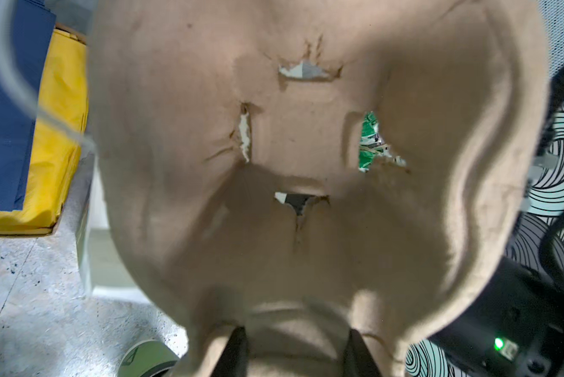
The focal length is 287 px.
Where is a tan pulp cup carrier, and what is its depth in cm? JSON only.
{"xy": [198, 46], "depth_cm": 7.5}
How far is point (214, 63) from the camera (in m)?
0.082
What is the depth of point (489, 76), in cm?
6.6
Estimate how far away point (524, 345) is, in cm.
11.7
